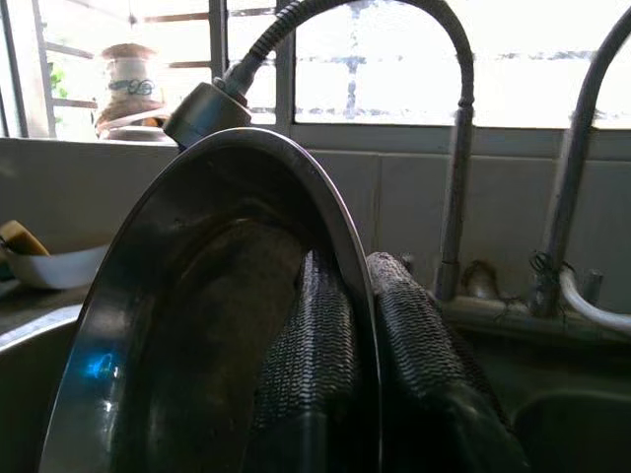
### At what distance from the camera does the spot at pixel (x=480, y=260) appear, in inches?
Roughly 17 inches.

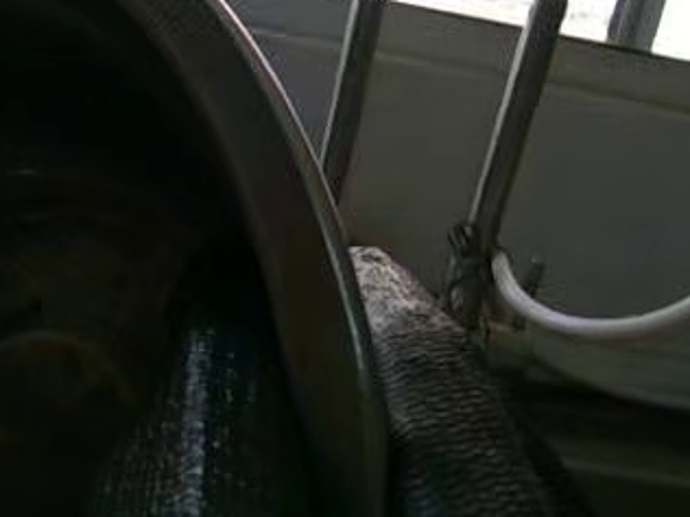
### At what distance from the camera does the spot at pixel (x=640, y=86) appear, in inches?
Roughly 22 inches.

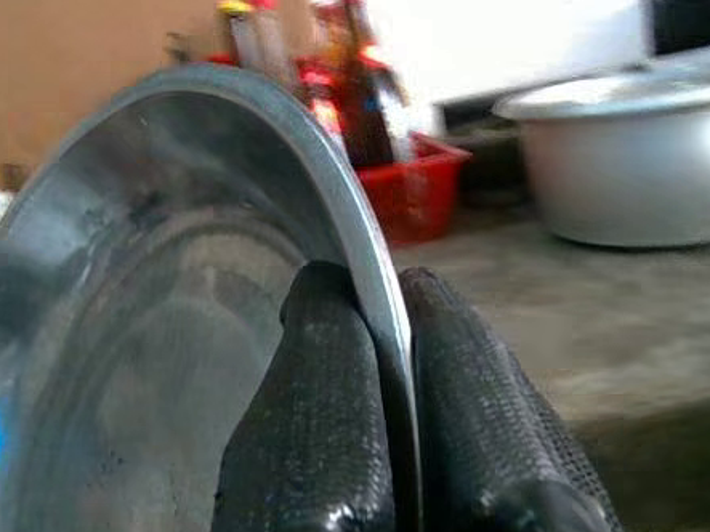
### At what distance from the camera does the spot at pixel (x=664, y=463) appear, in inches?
Roughly 13 inches.

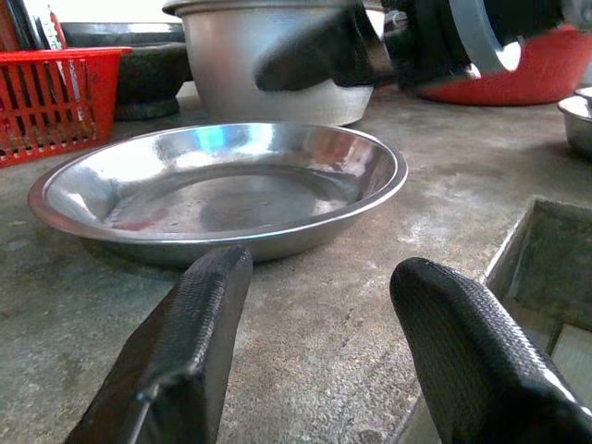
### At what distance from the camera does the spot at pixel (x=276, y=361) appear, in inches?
Roughly 5 inches.

